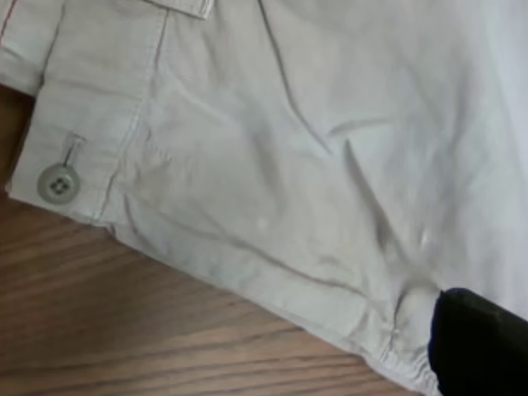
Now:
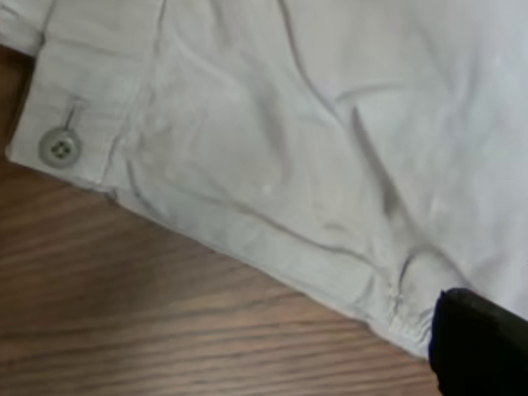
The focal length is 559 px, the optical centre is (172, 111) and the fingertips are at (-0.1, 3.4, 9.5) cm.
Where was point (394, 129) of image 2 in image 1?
[385, 161]
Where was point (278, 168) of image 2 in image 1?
[272, 203]
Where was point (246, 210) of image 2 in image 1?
[241, 244]
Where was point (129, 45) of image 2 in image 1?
[126, 84]
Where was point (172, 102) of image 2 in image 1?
[168, 138]
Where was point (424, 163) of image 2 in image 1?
[414, 196]
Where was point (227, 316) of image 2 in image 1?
[226, 351]
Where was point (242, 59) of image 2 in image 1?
[236, 96]
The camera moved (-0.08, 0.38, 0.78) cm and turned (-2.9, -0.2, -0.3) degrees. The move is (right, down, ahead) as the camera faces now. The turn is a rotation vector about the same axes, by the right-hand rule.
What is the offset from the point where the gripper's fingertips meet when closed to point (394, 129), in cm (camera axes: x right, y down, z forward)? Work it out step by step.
Same point in image 1: (385, 161)
Lens distortion: small
Without the rotation = (385, 161) rotated by (2.9, 0.2, 0.3) degrees = (386, 134)
Shift in x = 386 - 394 = -8 px, too small to triangulate
Depth ≈ 26.6 cm
Right of the camera = (x - centre x) · depth / focal length = (394 - 172) · 26.6 / 559 = 10.6 cm
Down from the camera = (y - centre y) · depth / focal length = (129 - 111) · 26.6 / 559 = 0.9 cm
Offset = (right, down, depth) - fingertips = (10.6, 0.9, 26.6) - (-0.1, 3.4, 9.5) = (10.7, -2.5, 17.1) cm
Would closing now pinch that exact spot? no
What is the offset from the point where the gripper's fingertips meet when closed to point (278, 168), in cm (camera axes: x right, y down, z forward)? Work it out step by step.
Same point in image 1: (272, 203)
Lens distortion: small
Without the rotation = (272, 203) rotated by (2.9, 0.2, 0.3) degrees = (273, 175)
Shift in y = 175 - 168 = 7 px, too small to triangulate
Depth ≈ 26.1 cm
Right of the camera = (x - centre x) · depth / focal length = (278 - 172) · 26.1 / 559 = 4.9 cm
Down from the camera = (y - centre y) · depth / focal length = (168 - 111) · 26.1 / 559 = 2.7 cm
Offset = (right, down, depth) - fingertips = (4.9, 2.7, 26.1) - (-0.1, 3.4, 9.5) = (5.0, -0.7, 16.6) cm
Would closing now pinch that exact spot? no
